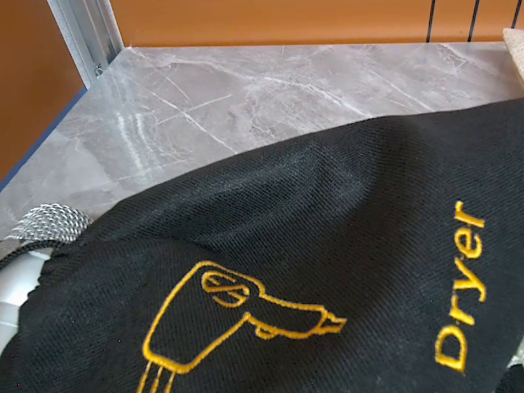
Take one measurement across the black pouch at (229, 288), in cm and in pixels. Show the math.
Real size ≈ 15.4 cm
Endpoints: (82, 234), (496, 386)
Apparent size = √((496 − 82)² + (386 − 234)²) = 441 px
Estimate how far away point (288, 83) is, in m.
0.350
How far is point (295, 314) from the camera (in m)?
0.131
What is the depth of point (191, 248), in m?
0.157
